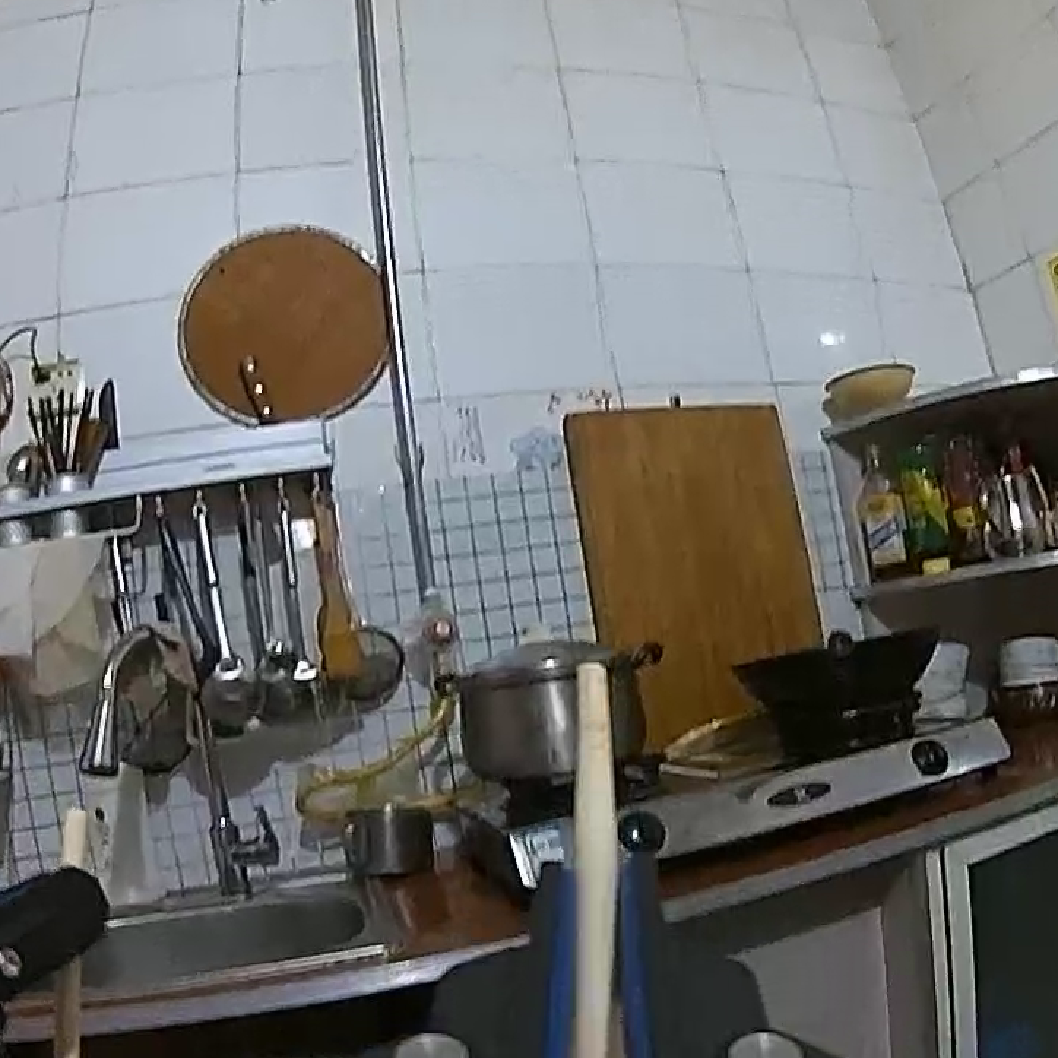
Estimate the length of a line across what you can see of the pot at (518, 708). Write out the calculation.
Actual span ≈ 17.8 cm
Opposite edges: (548, 639), (553, 780)
Span in pixels = √((553 − 548)² + (780 − 639)²) = 141 px
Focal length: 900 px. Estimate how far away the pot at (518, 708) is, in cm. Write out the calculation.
Distance = focal length × actual span / span in pixels = 900 × 17.8 / 141 = 113.6 cm
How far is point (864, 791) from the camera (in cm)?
108.0
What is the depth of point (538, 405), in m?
1.526
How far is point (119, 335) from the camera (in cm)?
130.3
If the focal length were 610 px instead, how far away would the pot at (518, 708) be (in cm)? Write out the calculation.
Distance = focal length × actual span / span in pixels = 610 × 17.8 / 141 = 77.0 cm
